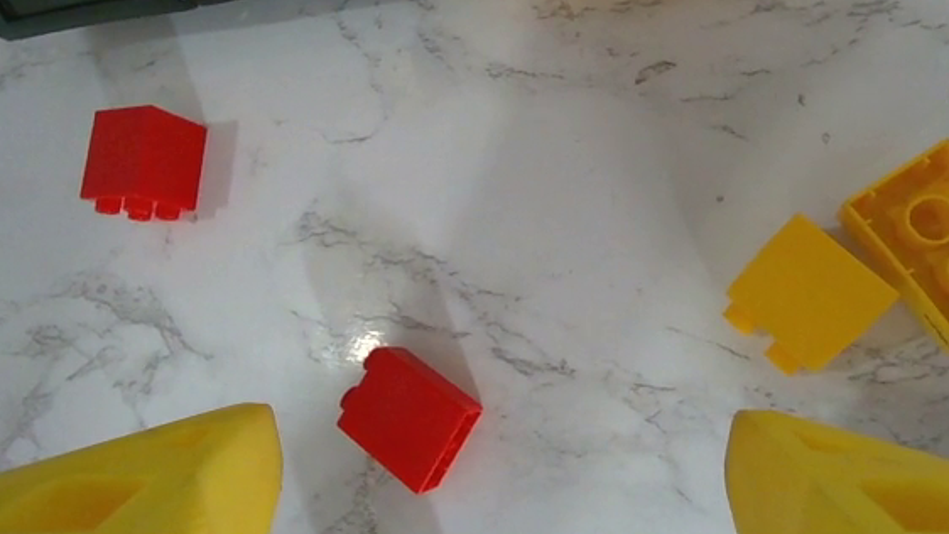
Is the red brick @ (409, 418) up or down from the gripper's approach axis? down
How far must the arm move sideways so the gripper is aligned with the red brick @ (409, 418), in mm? left 31 mm
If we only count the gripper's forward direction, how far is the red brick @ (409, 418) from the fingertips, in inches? 3.8 in
